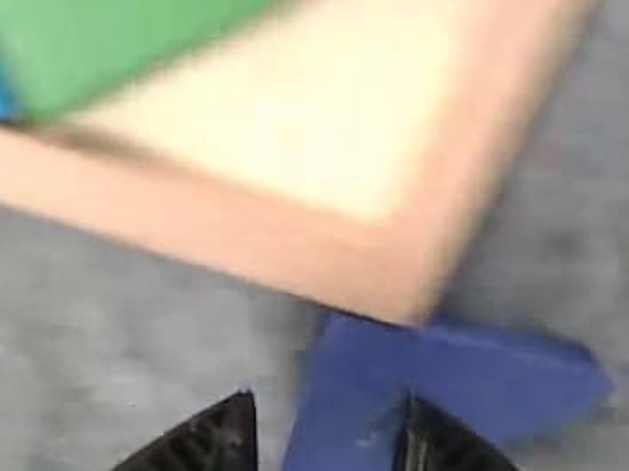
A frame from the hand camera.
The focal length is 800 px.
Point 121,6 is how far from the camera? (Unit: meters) 0.090 m
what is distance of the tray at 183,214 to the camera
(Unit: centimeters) 10.2 cm
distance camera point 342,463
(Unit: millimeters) 121 mm
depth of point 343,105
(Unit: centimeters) 10.3 cm
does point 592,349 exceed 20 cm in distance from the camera no
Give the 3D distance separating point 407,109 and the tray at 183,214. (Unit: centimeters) 3.1 cm
